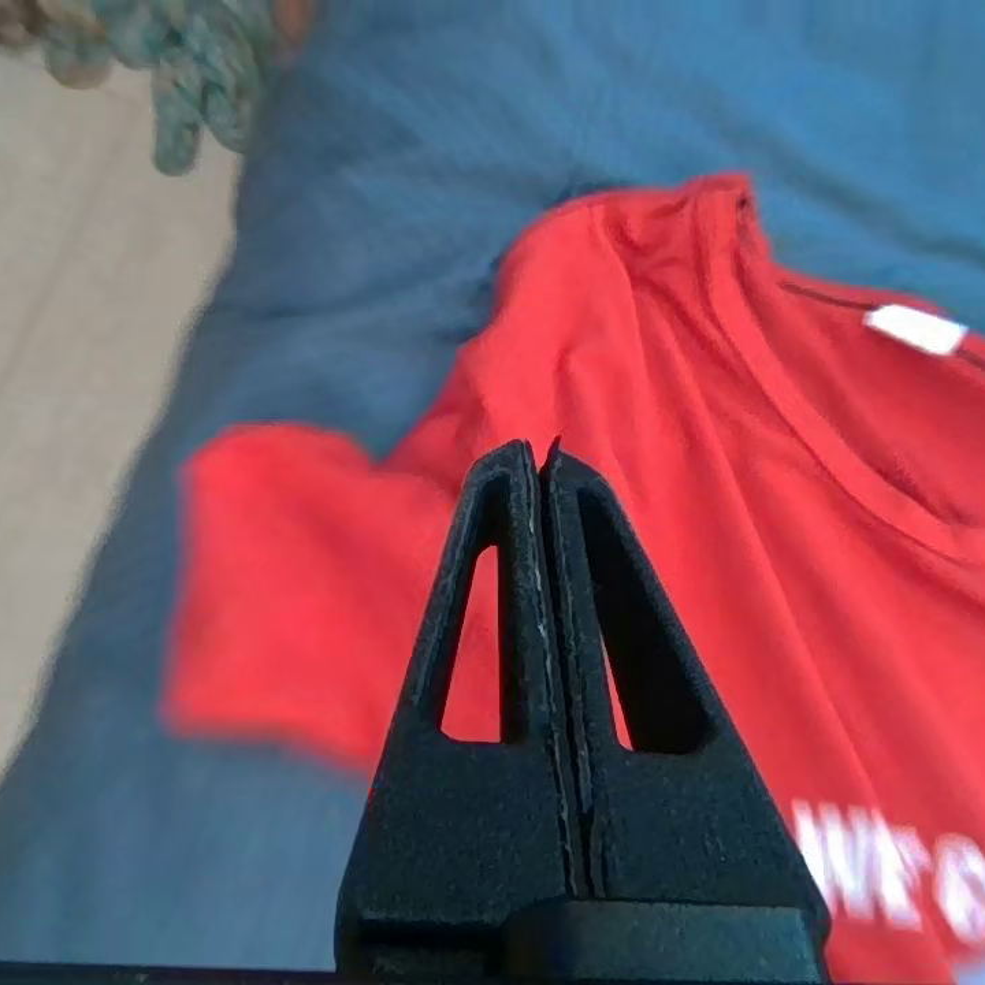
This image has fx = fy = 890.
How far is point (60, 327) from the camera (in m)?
0.944
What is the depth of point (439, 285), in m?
0.310
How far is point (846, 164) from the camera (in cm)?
35.4
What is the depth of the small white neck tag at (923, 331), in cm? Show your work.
Real size ≈ 3.5 cm
Opposite edges: (866, 312), (960, 343)
Size in pixels = √((960 - 866)² + (343 - 312)²) = 99 px
Distance from the camera = focal length × real size / size in pixels = 890 × 3.5 / 99 = 31.5 cm
